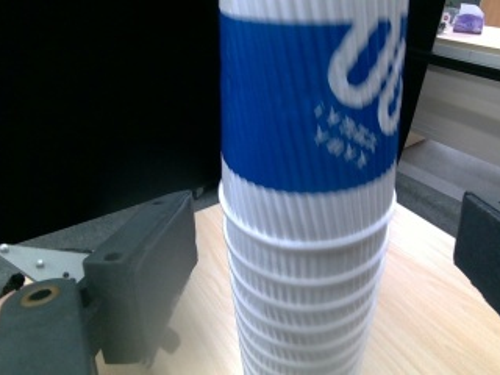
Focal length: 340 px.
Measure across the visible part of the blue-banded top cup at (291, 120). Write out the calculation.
Real size ≈ 6.1 cm
Edges: (222, 120), (399, 120)
Size in pixels = 399 - 222 = 177 px
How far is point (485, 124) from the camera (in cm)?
153.4
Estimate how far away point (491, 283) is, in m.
0.085
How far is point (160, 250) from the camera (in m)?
0.075
